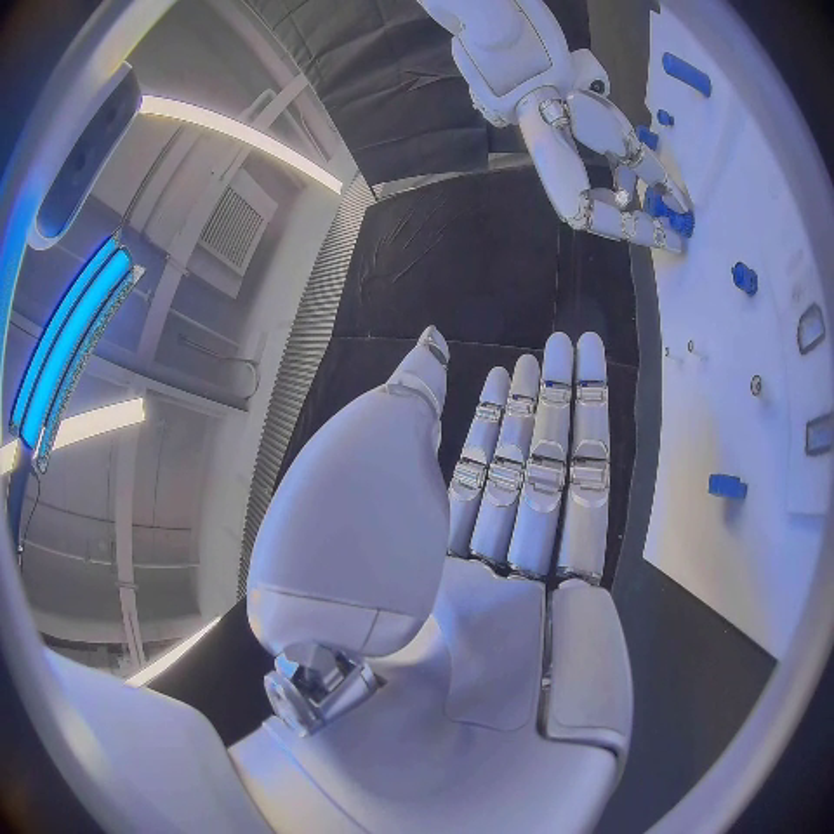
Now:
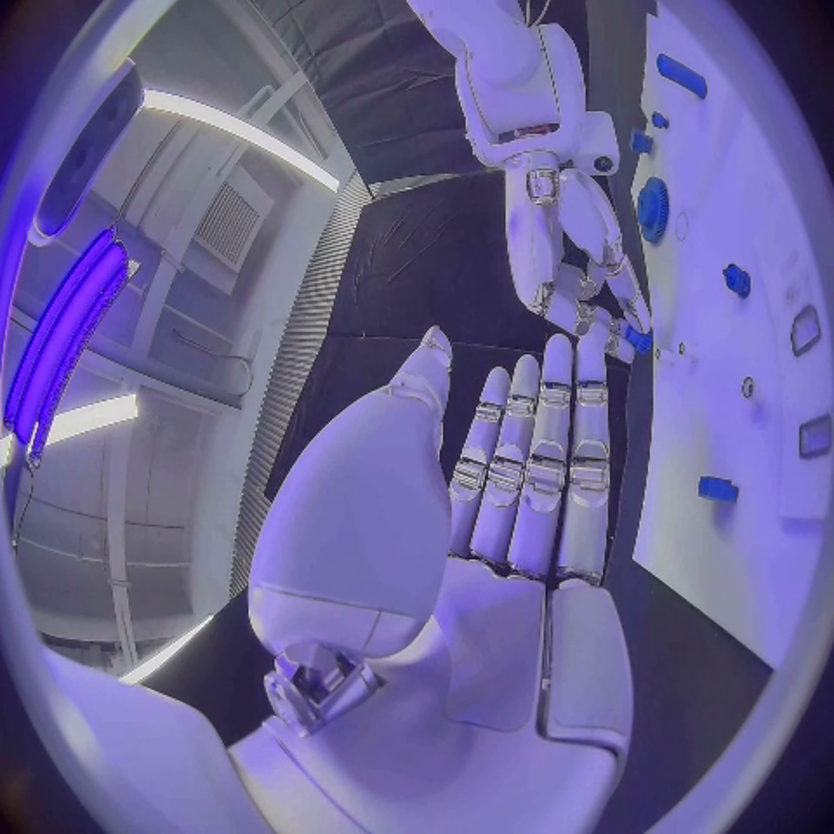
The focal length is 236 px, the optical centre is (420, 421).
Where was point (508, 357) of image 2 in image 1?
[508, 356]
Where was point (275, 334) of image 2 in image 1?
[280, 336]
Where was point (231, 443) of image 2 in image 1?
[238, 446]
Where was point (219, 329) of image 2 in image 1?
[225, 332]
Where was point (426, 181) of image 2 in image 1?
[429, 181]
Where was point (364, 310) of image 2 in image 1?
[369, 311]
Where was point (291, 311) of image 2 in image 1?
[296, 314]
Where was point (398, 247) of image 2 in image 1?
[402, 248]
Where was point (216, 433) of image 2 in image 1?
[223, 435]
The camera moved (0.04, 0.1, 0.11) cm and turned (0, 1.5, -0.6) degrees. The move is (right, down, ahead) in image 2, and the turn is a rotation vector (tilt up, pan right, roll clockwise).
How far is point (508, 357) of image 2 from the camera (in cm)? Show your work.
Match in image 1: (508, 356)
Lens distortion: too large to triangulate
Depth by eye ≈ 70.4 cm
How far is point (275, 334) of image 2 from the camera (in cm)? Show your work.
Match in image 1: (280, 336)
Lens distortion: too large to triangulate
Depth by eye ≈ 143.9 cm
